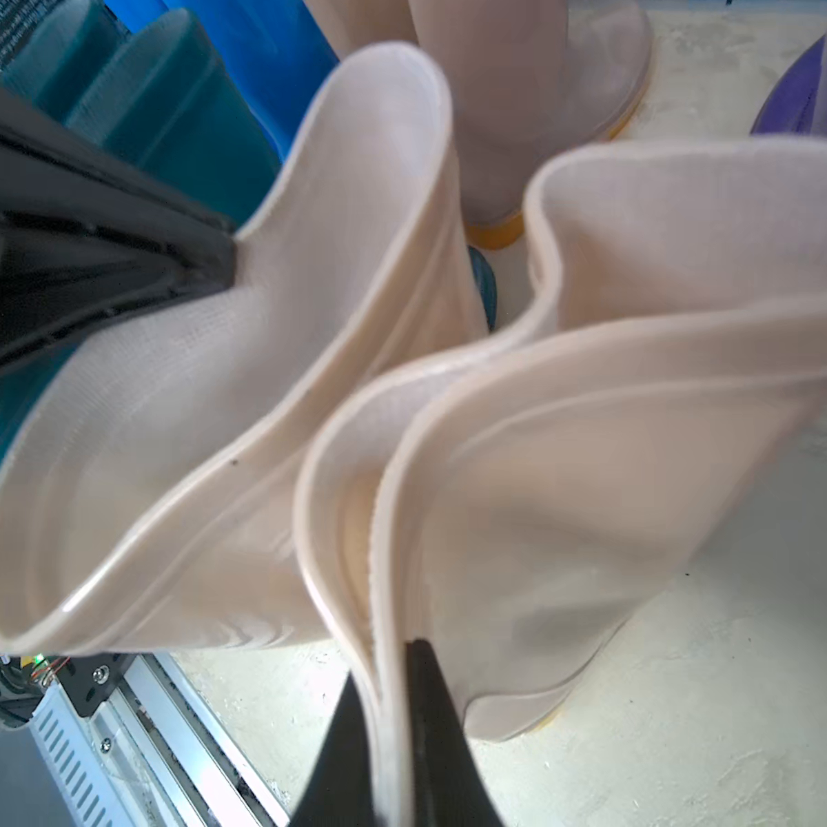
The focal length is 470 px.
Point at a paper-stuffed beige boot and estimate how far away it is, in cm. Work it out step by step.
Location: (132, 549)
Opposite edges: (109, 650), (428, 58)
Size in pixels = sqrt((428 - 109)**2 + (650 - 58)**2) = 672 px
True size ~ 16.8 cm
Distance = focal length * true size / size in pixels = 470 * 16.8 / 672 = 11.8 cm
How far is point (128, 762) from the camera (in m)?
0.373
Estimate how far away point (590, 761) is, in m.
0.270
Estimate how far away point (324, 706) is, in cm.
33.6
